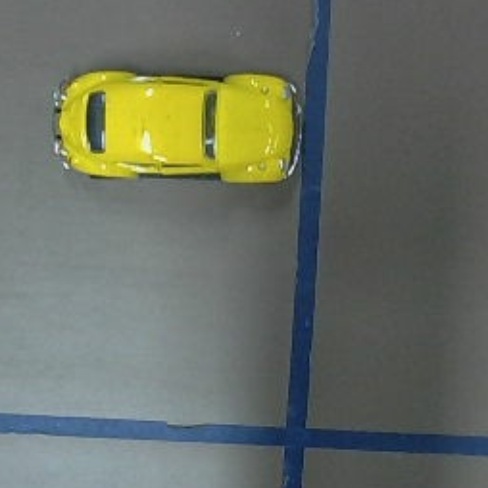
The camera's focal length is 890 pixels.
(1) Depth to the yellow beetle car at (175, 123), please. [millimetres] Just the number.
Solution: 386
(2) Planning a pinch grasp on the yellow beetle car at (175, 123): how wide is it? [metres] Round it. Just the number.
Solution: 0.04
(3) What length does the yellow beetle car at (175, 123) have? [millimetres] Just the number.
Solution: 110
